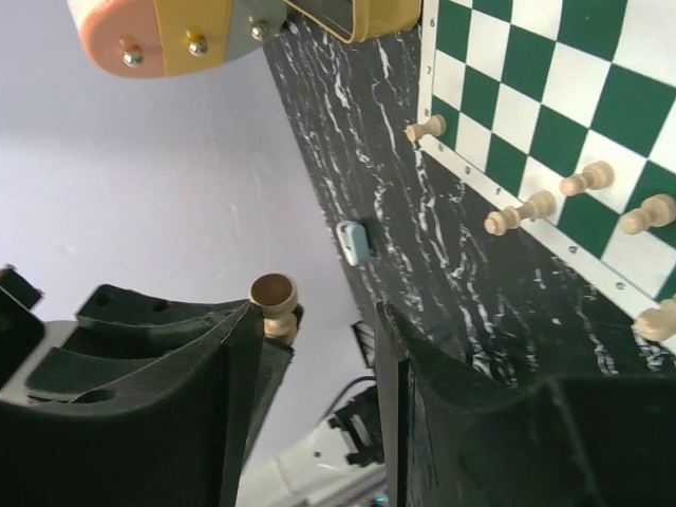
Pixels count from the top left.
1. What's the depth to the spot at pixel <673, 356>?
around 26.0 centimeters
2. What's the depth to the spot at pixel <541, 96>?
around 27.7 centimeters
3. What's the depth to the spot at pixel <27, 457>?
around 4.2 centimeters
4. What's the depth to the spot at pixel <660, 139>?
around 22.1 centimeters
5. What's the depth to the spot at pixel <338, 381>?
around 88.0 centimeters
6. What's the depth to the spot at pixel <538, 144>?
around 29.4 centimeters
